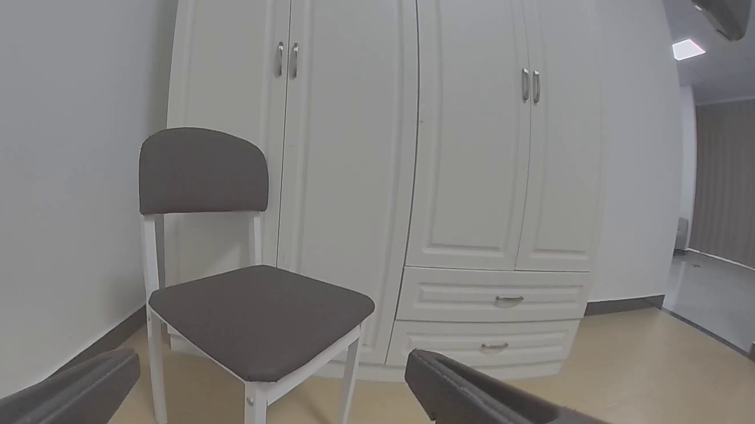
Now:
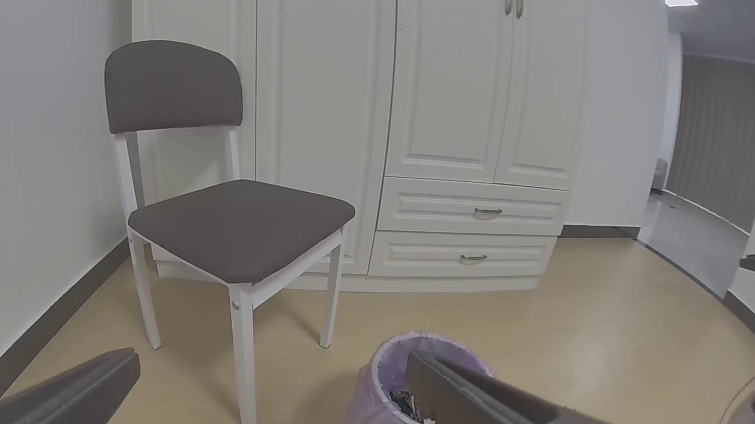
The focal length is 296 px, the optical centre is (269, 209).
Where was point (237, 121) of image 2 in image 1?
[262, 207]
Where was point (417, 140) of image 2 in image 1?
[438, 230]
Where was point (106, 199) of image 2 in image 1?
[128, 268]
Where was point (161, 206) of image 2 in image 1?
[181, 288]
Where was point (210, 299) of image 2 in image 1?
[223, 382]
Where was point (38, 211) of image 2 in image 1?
[60, 273]
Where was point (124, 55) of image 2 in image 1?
[159, 140]
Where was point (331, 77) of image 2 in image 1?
[354, 168]
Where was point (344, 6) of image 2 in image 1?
[368, 100]
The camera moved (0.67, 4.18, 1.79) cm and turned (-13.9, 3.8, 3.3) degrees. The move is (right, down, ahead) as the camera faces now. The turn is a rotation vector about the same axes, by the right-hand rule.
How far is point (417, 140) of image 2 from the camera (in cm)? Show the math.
Same point in image 1: (438, 230)
Lens distortion: too large to triangulate
Estimated depth ~ 83.7 cm
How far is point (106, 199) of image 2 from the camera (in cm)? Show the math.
Same point in image 1: (128, 268)
Lens distortion: too large to triangulate
Estimated depth ~ 110.9 cm
